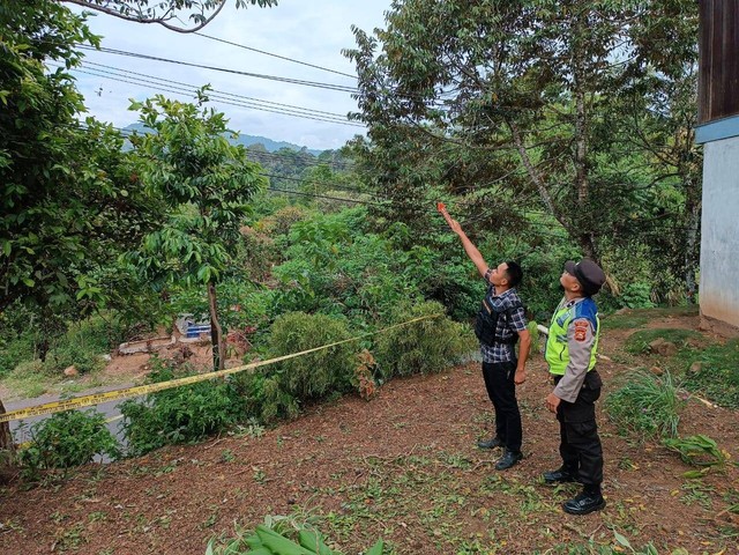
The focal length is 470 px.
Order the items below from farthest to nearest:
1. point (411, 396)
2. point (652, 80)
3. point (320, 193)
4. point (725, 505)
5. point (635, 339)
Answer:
point (320, 193) > point (652, 80) > point (635, 339) > point (411, 396) > point (725, 505)

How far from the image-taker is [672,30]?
747cm

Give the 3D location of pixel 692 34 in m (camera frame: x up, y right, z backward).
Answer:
(3.84, 5.10, -7.38)

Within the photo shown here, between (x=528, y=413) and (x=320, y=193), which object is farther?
(x=320, y=193)

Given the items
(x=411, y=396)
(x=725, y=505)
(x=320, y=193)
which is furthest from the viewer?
(x=320, y=193)

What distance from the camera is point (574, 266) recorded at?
2779 millimetres

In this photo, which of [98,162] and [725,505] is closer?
[725,505]

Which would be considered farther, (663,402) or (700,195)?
(700,195)

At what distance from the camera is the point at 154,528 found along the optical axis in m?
2.93

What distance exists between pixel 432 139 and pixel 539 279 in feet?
15.8

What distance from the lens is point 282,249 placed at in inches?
619

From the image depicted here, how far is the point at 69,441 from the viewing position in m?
3.99

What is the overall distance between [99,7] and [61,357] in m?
18.1

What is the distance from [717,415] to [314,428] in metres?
3.56

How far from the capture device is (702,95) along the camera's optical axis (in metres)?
6.25

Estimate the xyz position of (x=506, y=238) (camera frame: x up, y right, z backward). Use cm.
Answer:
(89, 315, -1074)

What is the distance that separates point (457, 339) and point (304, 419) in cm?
214

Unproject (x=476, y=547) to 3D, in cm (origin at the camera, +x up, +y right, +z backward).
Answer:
(-146, 58, -252)

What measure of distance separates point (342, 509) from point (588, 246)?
25.3ft

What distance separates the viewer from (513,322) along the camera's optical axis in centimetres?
321

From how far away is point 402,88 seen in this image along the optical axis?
8969 mm

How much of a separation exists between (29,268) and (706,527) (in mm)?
4426

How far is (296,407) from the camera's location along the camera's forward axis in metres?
4.46
